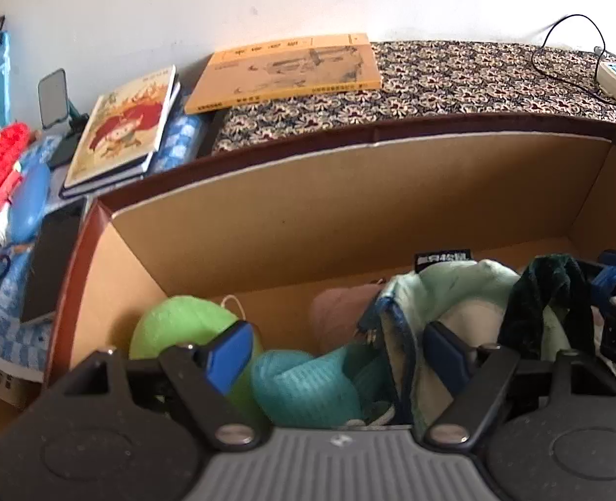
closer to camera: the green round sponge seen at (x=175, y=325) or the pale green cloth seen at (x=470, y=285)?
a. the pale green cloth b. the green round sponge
a
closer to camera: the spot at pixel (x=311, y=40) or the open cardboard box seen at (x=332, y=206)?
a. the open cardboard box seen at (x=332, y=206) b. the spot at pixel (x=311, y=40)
a
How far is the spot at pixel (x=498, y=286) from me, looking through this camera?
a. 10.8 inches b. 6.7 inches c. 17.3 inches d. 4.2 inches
d
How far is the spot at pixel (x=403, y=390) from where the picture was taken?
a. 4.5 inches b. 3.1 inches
a
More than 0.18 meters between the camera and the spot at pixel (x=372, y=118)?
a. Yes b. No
a
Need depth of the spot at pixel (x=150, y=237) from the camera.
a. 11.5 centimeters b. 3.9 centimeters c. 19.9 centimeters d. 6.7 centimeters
c
